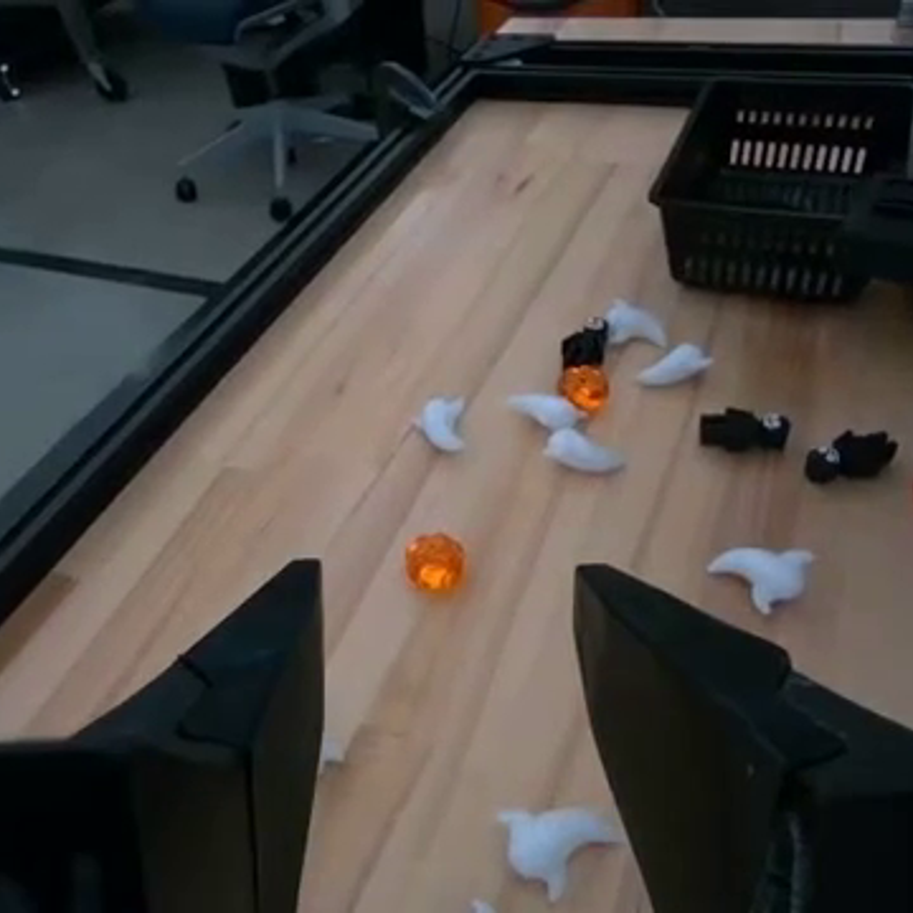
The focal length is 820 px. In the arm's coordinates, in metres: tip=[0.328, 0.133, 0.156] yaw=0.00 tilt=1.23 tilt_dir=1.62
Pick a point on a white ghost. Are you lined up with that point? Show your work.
White ghost: at (554, 833)
Spot straight below the gripper: below the image
Gap right in the image: about 0.011 m
Gap up in the image: about 0.042 m
Image right, in the arm's axes = (cos(yaw), sin(yaw)) = (cos(0.00), sin(0.00)) = (1.000, 0.000)
Image up, in the arm's axes = (-sin(yaw), cos(yaw)) = (0.000, 1.000)
Move = gap right * image right + gap up * image up = 0.011 * (1.000, 0.000) + 0.042 * (0.000, 1.000) = (0.011, 0.042) m
Target = tip + move = (0.328, 0.133) + (0.011, 0.042) = (0.339, 0.175) m
Length of the move = sqrt(0.011^2 + 0.042^2) = 0.043 m
Lined up (within 0.02 m)? 0.043 >= 0.02, so no
